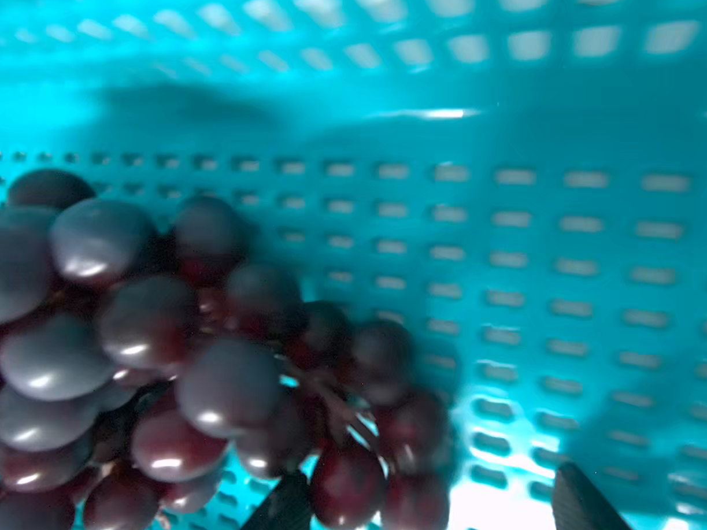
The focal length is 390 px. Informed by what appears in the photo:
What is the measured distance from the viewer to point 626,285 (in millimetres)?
75

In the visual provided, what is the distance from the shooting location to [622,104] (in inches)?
2.73

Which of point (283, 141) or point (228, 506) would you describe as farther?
point (228, 506)

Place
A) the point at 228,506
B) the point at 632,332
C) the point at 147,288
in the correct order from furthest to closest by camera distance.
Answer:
the point at 228,506 → the point at 147,288 → the point at 632,332

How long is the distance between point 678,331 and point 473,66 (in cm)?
6.9

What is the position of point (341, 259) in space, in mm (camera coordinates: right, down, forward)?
(-2, -1, 109)

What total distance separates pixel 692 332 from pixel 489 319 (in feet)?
0.139

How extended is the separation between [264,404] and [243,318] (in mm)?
21

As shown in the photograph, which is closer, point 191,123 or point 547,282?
point 547,282

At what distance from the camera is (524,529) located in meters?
0.097

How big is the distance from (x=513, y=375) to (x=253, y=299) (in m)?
0.067

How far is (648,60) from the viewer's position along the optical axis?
6.6cm

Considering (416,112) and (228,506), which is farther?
(228,506)

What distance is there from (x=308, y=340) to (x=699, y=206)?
3.63 inches

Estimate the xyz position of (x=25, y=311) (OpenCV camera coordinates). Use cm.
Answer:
(-7.0, 0.9, 9.9)

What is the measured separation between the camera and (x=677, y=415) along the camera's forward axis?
2.95 inches

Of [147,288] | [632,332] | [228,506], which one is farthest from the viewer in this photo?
[228,506]

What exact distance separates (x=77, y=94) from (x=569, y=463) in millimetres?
176

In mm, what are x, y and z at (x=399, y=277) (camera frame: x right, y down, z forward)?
(13, 3, 102)

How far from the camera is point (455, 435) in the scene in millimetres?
102

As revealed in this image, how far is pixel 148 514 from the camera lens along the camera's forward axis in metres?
0.122

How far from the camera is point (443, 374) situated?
0.329 ft

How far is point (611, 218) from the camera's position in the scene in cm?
7.4
